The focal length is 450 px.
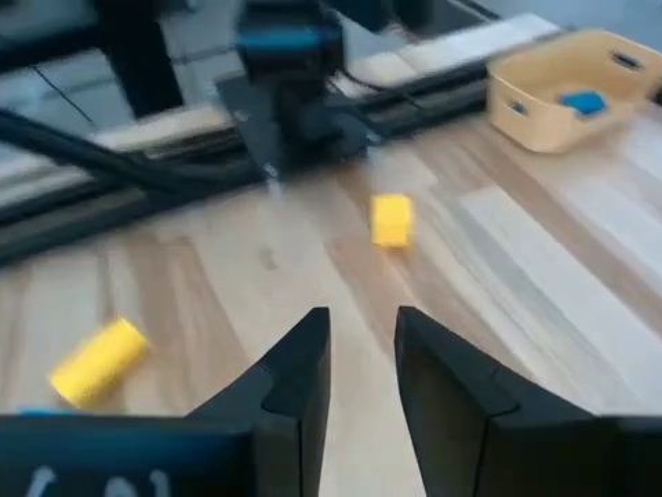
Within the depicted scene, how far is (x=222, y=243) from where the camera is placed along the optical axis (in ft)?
1.279

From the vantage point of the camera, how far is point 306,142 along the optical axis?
43.3 centimetres

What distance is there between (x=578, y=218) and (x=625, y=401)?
161 mm

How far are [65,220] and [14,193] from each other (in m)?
0.072

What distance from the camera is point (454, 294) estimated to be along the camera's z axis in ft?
1.107

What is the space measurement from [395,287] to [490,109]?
0.253 m

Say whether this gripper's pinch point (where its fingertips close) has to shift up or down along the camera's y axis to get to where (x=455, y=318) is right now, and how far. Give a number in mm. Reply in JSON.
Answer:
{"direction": "down", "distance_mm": 31}

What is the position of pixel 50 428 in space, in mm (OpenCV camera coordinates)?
(-22, 14, 34)

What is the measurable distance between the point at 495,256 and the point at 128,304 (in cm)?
29.6

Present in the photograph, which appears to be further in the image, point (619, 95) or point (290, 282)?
point (619, 95)

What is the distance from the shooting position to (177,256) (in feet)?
1.257

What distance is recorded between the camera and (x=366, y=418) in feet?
0.916

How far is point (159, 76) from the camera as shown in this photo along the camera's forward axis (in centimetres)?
74.4

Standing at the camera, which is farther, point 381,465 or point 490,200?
point 490,200

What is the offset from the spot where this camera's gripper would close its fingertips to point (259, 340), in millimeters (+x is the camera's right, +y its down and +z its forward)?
(-59, 47, 213)

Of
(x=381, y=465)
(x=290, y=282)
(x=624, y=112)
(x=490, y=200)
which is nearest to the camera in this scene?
(x=381, y=465)

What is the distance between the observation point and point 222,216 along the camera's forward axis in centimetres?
41.3

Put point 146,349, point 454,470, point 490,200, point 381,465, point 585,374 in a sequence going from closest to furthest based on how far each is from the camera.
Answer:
point 454,470
point 381,465
point 585,374
point 146,349
point 490,200

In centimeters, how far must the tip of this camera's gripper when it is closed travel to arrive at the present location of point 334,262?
25.7

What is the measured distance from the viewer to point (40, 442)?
0.034 meters

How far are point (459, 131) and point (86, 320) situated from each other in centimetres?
39.7

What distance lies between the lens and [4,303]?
1.182ft

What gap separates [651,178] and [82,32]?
2.495 feet

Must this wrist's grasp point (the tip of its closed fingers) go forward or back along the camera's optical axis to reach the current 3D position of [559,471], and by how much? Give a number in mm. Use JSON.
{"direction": "back", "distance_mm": 64}

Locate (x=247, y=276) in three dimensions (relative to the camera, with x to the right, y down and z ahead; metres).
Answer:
(-0.068, 0.023, 0.363)

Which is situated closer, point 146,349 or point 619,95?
point 146,349

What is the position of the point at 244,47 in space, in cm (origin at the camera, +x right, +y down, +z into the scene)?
(-7.1, -16.4, 36.3)
